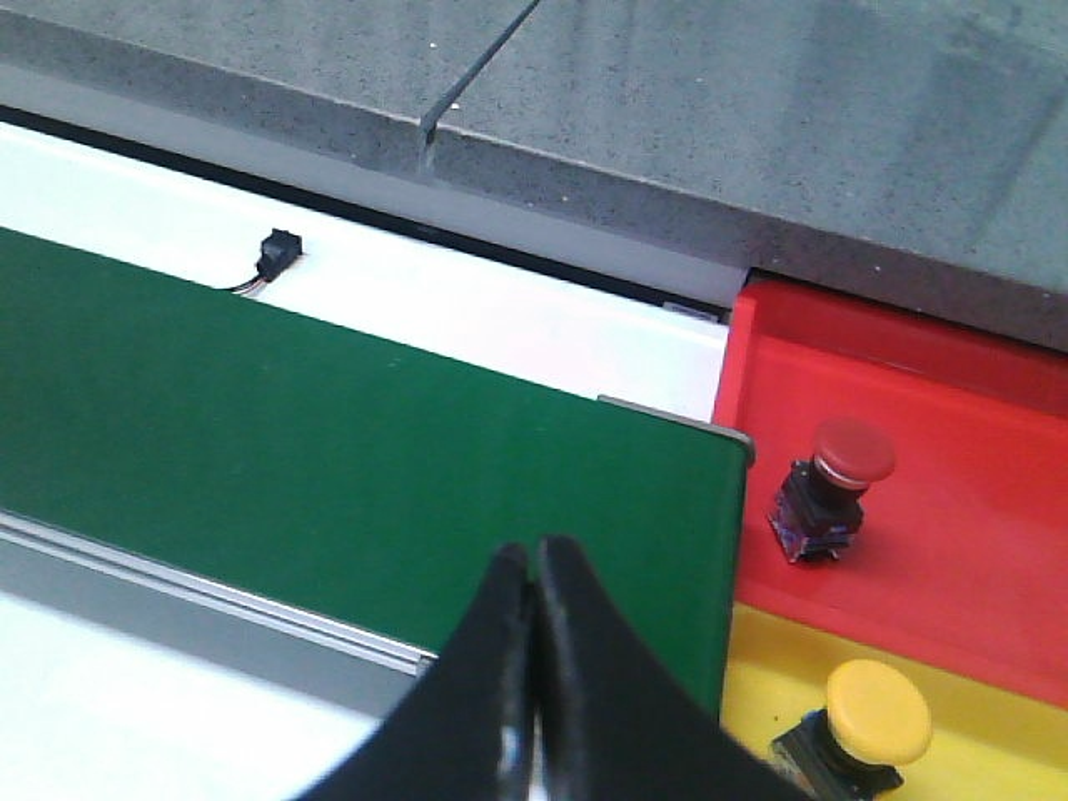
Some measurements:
camera range to the yellow cap = 0.299 metres
camera range to the yellow tray @ (998,746) = 0.371 metres
camera range to the red tray @ (952,579) = 0.434 metres
gripper opening for the yellow cap = 0.037 metres
